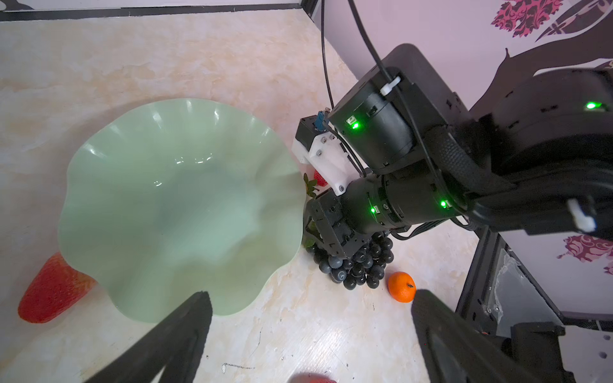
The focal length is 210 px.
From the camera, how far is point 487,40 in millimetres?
410

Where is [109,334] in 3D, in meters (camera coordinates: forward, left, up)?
(0.202, 0.189, -0.135)

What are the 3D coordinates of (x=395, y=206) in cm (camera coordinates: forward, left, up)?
(18.2, -7.2, -2.0)

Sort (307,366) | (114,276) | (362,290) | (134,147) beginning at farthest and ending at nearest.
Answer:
(362,290) → (307,366) → (134,147) → (114,276)

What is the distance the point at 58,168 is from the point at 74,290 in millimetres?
130

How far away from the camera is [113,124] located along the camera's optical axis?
0.211 metres

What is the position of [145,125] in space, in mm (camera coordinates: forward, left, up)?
(234, 180, 58)

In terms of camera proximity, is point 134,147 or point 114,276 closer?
point 114,276

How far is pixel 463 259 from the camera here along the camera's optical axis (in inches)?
18.02

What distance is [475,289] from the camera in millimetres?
432

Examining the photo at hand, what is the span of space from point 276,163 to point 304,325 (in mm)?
201

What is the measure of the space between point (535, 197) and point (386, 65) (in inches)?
4.03

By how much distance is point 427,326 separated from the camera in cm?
8.2

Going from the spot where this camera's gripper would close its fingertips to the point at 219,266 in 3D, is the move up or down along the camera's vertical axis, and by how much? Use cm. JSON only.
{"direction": "down", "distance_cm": 4.3}

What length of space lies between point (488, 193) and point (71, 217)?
30.5 centimetres

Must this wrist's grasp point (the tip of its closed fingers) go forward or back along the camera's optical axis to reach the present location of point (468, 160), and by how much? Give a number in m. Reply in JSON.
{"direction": "forward", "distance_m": 0.032}

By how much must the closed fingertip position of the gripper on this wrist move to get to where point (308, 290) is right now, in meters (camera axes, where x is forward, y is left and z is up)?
(0.201, 0.001, -0.089)

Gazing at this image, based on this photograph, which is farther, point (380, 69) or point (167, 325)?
point (380, 69)

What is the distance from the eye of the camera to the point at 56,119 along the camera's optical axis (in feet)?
0.812

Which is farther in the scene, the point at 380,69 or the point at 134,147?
the point at 134,147

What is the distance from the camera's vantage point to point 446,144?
0.129m

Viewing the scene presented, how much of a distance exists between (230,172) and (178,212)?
0.081 meters

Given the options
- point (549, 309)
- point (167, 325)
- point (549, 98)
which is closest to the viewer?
point (167, 325)

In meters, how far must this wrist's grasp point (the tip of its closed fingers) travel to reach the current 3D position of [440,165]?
0.114

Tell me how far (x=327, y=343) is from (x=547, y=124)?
0.299 meters

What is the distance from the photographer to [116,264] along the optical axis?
0.185 metres

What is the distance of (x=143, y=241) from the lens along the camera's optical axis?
228mm
